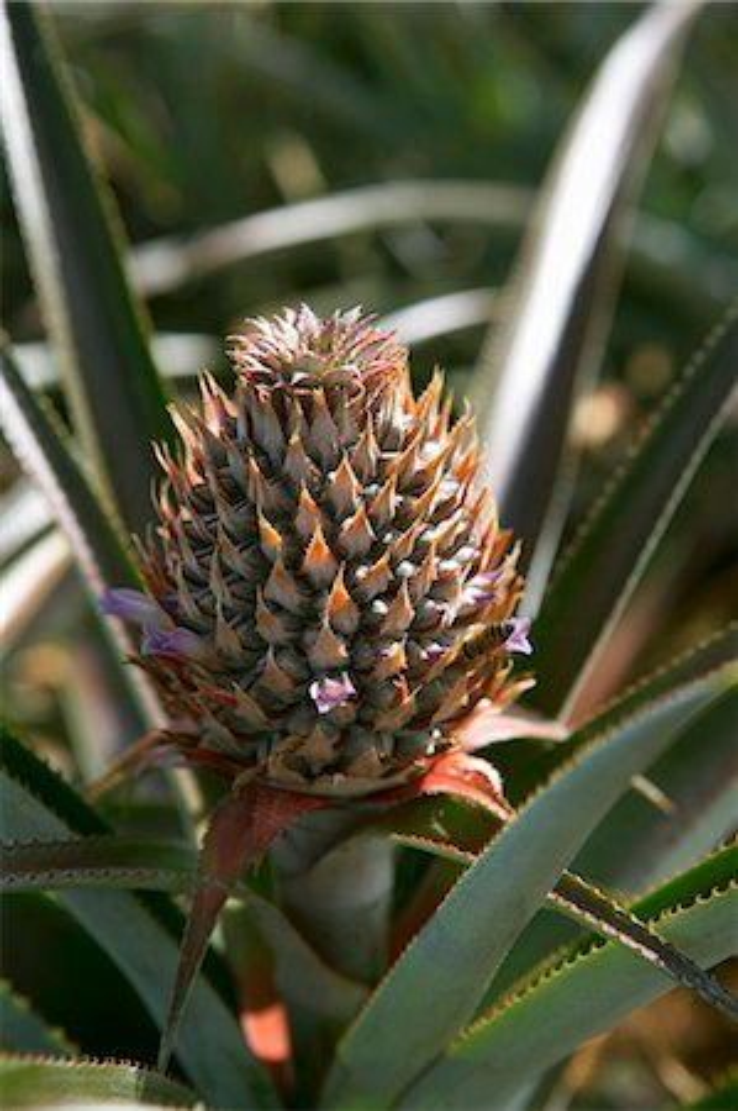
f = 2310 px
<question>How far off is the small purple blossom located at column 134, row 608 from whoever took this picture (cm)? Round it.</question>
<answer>Around 55 centimeters.</answer>
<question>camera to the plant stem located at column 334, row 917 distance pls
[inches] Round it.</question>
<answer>Estimated at 23 inches.</answer>
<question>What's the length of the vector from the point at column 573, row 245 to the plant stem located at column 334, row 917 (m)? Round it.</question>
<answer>Approximately 0.23 meters.</answer>
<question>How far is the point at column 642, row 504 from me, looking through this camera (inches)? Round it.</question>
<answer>The camera is 25 inches from the point at column 642, row 504.</answer>
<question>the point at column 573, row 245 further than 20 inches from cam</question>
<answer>yes</answer>
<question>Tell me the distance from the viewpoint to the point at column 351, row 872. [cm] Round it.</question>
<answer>57 centimeters or so.</answer>
